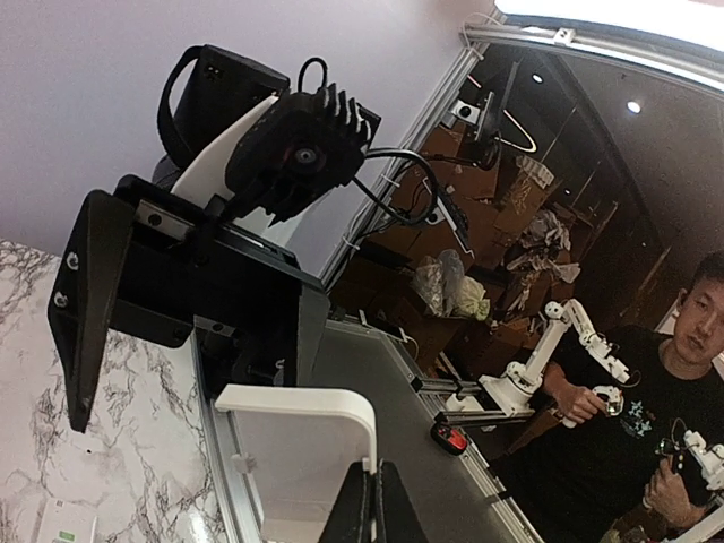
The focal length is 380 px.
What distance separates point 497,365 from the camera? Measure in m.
3.13 meters
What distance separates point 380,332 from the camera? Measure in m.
1.02 meters
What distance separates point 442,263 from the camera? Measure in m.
2.16 meters
